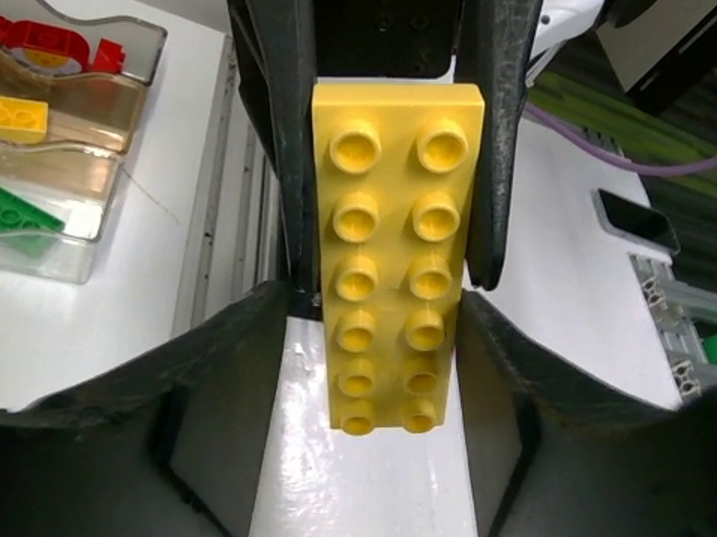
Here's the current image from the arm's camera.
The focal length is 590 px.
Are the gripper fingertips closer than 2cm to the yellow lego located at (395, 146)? No
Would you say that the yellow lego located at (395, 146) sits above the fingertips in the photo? Yes
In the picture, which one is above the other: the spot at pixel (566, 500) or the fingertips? The fingertips
